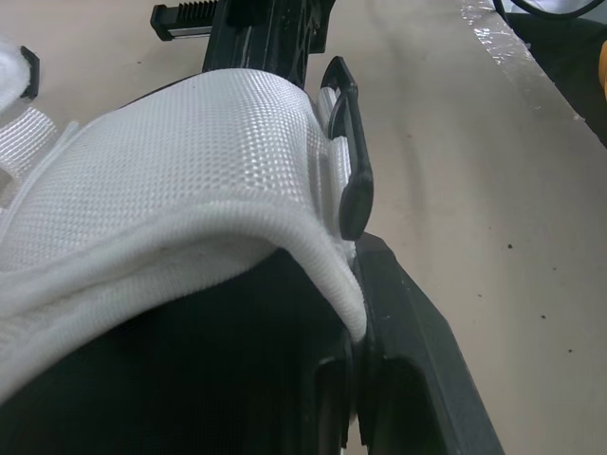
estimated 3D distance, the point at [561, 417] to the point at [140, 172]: 118 millimetres
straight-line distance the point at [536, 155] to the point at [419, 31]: 137 millimetres
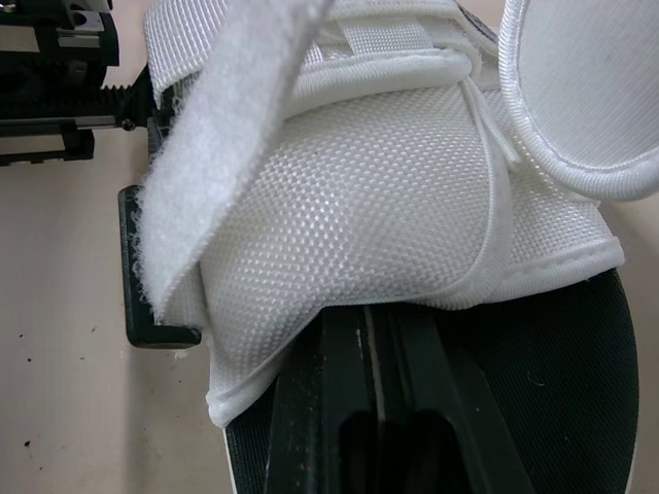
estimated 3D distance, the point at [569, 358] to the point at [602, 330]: 11 millimetres
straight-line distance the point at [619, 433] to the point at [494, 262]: 47 millimetres
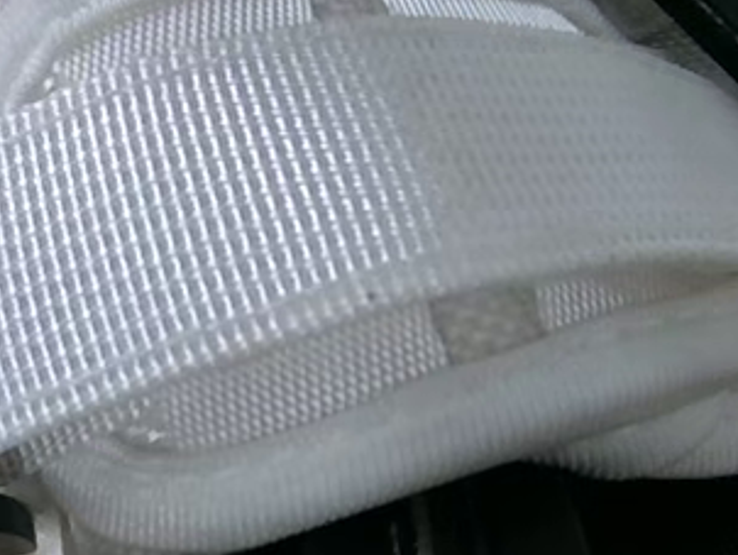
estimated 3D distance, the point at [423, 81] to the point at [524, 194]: 10 millimetres
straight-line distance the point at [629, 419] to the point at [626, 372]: 5 millimetres
